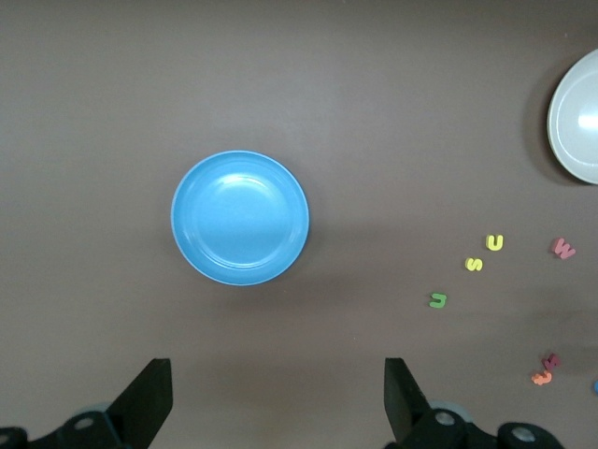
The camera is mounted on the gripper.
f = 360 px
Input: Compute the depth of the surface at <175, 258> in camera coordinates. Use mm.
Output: Somewhere near 555 mm.
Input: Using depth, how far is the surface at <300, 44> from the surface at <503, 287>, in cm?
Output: Straight line: 49.2 cm.
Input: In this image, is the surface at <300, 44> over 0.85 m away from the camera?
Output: no
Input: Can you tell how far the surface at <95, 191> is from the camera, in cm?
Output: 53.4 cm.
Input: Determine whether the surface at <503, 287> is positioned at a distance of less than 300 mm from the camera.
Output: no
